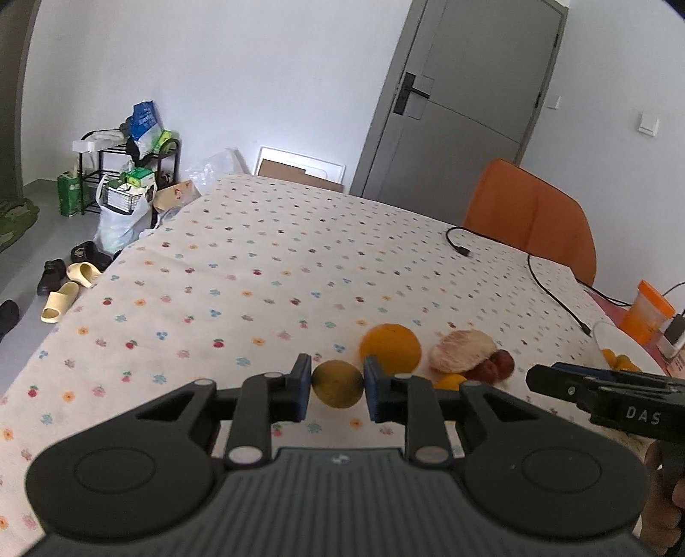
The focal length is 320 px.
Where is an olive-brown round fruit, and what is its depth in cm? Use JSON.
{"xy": [336, 381], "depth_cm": 13.1}
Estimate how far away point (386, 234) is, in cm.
40.4
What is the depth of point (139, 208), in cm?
124.0
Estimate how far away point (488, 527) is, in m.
0.037
